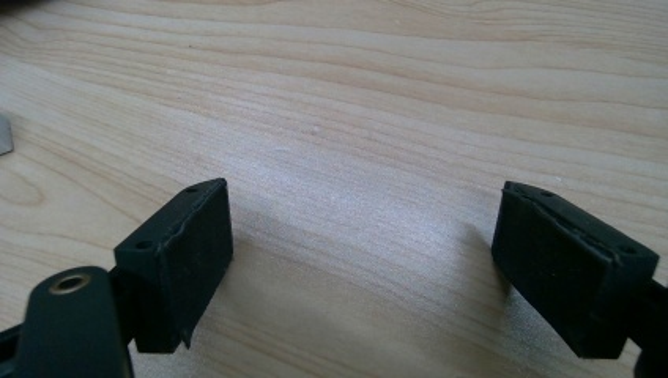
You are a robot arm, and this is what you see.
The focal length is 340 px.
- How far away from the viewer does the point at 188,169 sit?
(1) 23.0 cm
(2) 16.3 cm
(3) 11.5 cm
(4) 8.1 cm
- (3)
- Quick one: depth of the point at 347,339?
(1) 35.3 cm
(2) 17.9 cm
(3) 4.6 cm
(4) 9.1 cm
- (4)
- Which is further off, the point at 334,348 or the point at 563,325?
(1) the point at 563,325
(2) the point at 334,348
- (2)
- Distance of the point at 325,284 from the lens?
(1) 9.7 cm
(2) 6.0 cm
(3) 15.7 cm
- (1)
